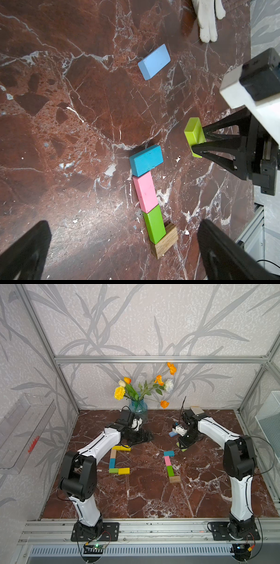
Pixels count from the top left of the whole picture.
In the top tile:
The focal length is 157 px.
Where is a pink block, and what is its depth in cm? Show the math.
Position in the image: (145, 194)
Endpoints: (141, 175), (151, 210)
Span in pixels = sqrt((151 - 141)^2 + (210 - 175)^2) = 36 px
Actual span: about 6.1 cm
Distance = focal length * actual span / span in pixels = 157 * 6.1 / 36 = 26.6 cm
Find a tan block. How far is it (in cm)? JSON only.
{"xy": [165, 241], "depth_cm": 28.8}
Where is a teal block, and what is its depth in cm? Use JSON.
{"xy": [145, 159], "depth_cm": 25.4}
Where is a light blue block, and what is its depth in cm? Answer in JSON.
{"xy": [154, 61], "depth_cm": 25.7}
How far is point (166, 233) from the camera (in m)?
0.291
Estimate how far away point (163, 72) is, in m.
0.291
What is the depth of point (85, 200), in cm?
21.5
